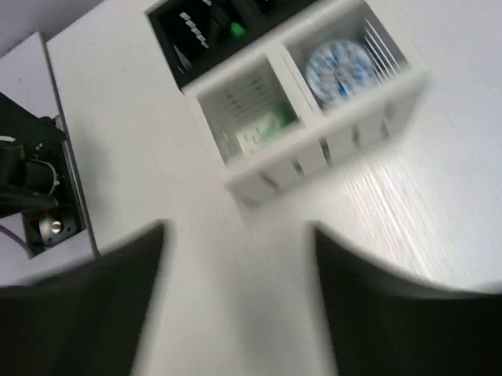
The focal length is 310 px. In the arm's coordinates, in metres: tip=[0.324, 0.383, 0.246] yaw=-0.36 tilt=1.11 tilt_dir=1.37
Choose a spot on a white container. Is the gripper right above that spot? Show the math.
White container: pixel (262, 77)
Going straight down, the gripper lands at: (304, 242)
Gap right in the picture ≈ -0.022 m
Gap up in the picture ≈ 0.155 m
Picture right, in the arm's axes = (cos(yaw), sin(yaw)) = (cos(-0.36), sin(-0.36)) = (0.936, -0.352)
Picture up, in the arm's axes = (-sin(yaw), cos(yaw)) = (0.352, 0.936)
Move = gap right · picture right + gap up · picture up = -0.022 · (0.936, -0.352) + 0.155 · (0.352, 0.936) = (0.034, 0.153) m
Goal = tip + move = (0.324, 0.383) + (0.034, 0.153) = (0.358, 0.536) m
Distance to move = √(0.034² + 0.153²) = 0.157 m
Lined up (within 0.02 m)? 0.157 ≥ 0.02, so no
